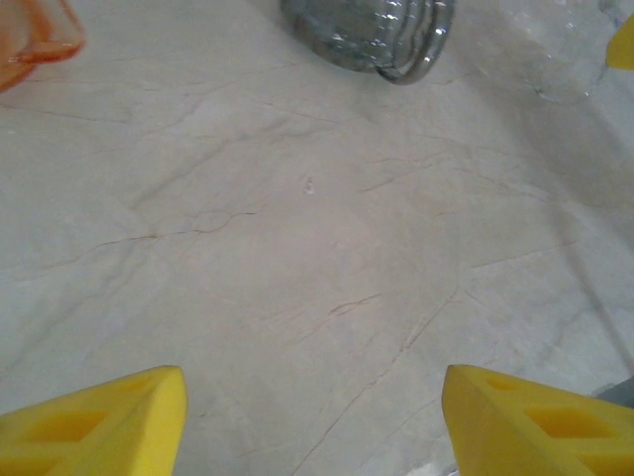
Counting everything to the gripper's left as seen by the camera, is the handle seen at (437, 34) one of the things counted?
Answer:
no
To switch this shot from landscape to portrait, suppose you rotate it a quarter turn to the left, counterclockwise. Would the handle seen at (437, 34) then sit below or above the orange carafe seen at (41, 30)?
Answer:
above
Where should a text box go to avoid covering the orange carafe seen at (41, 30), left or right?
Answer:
right
